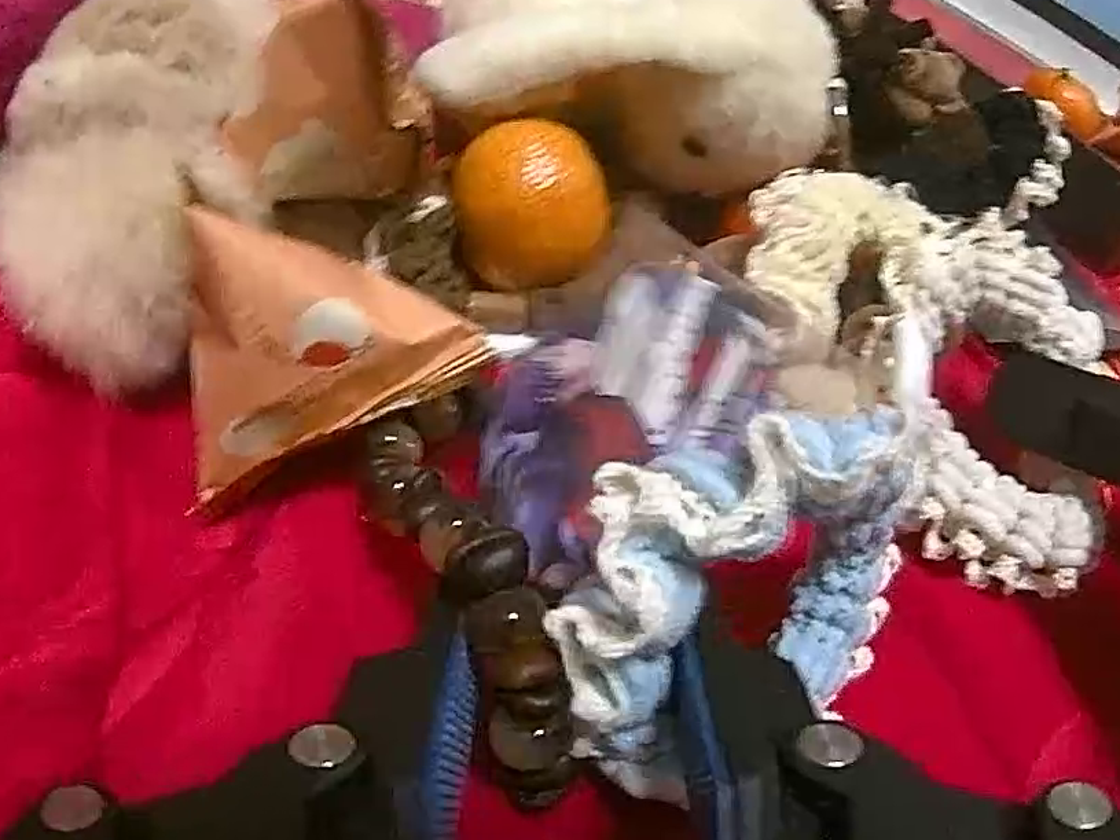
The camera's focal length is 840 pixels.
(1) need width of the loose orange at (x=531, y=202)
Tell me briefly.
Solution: roughly 3.4 centimeters
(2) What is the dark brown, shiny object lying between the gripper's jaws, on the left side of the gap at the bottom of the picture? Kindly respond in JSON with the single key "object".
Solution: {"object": "string of brown beads"}
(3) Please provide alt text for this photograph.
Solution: A robotic gripper among beads, crocheted pieces, fruit and fluffy items on red cloth.
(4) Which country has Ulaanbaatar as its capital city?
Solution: Ulaanbaatar is the capital city of Mongolia.
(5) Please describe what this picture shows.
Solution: A black gripper with blue inner pads reaches into a jumble of items on a red cloth, including oranges, a string of brown beads, blue and white crocheted pieces, fluffy pale objects and a folded orange paper item with pale spots.
